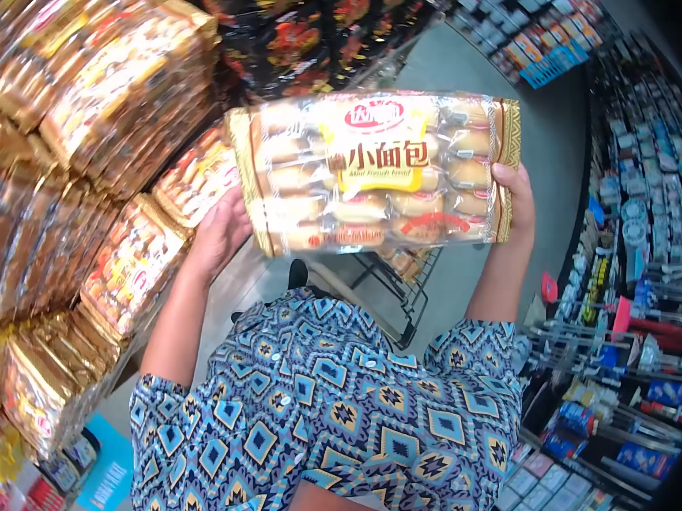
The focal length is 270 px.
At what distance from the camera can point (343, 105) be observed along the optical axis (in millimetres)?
256

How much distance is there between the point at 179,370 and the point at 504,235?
497mm

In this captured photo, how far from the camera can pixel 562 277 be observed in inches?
84.97

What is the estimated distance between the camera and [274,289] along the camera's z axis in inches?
55.48

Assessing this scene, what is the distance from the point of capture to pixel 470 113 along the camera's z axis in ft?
0.80

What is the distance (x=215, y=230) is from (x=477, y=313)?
0.41 m

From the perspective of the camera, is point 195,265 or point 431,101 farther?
point 195,265

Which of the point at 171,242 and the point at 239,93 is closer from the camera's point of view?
the point at 171,242

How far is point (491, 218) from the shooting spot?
0.30 m

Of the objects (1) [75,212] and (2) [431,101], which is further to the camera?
(1) [75,212]

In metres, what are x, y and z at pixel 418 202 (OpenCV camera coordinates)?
(0.091, -0.062, 0.305)

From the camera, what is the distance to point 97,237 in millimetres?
465

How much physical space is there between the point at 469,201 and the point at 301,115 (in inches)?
8.67

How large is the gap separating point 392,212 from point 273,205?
0.460 feet

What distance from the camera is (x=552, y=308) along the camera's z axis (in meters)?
2.15

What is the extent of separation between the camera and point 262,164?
281 millimetres

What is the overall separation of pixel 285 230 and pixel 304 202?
40 millimetres

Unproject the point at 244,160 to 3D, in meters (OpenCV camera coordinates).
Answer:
(-0.106, -0.108, 0.280)

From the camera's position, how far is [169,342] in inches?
12.59

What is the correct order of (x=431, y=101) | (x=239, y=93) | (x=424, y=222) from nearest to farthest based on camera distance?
(x=431, y=101) → (x=424, y=222) → (x=239, y=93)

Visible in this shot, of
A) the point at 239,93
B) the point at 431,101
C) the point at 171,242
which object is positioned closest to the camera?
the point at 431,101

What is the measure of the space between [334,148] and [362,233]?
0.10 metres

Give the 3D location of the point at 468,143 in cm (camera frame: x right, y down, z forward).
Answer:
(14.3, -12.3, 25.8)
